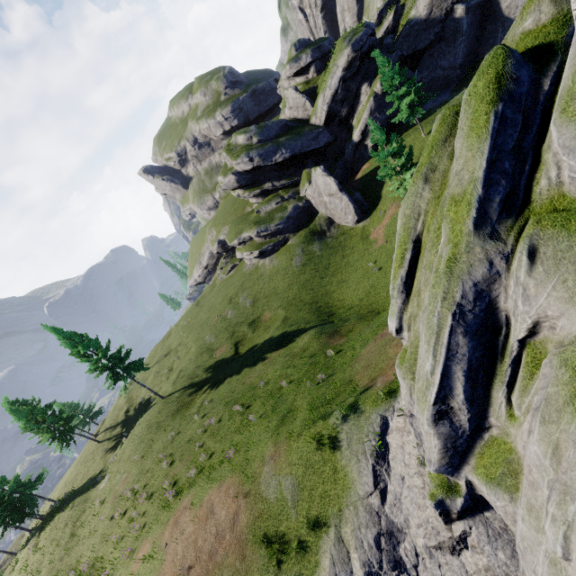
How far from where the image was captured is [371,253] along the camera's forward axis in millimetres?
33438

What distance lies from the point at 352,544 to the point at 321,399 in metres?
7.08

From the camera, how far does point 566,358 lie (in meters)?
5.68

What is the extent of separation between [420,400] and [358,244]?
3011 cm

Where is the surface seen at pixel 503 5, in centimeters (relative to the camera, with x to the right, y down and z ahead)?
(2500, -3273, 3341)

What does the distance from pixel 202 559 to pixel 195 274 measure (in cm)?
5428

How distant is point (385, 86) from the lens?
3141 cm

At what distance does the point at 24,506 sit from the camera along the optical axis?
34719mm

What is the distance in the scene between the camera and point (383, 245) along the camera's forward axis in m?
32.4

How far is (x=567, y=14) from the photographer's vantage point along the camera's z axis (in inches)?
255

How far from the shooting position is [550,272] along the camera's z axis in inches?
233

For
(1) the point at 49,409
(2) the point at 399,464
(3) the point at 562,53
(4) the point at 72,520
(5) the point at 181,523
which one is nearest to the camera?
(3) the point at 562,53

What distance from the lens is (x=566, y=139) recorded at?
5680 millimetres

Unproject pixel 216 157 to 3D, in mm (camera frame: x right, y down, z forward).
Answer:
(-16785, -30720, 67562)

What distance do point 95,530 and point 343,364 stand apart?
84.0ft

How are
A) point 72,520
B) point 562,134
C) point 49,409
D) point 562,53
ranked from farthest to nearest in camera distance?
point 49,409 → point 72,520 → point 562,53 → point 562,134

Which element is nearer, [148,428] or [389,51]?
[148,428]

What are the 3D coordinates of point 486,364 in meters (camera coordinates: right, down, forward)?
(5.10, 1.95, 7.39)

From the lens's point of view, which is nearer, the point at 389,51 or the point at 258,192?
the point at 389,51

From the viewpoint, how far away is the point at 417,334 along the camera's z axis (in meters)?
8.80

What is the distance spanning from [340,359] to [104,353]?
26.0 m

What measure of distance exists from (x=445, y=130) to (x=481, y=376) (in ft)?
22.1

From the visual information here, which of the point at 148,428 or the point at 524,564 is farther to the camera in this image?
the point at 148,428
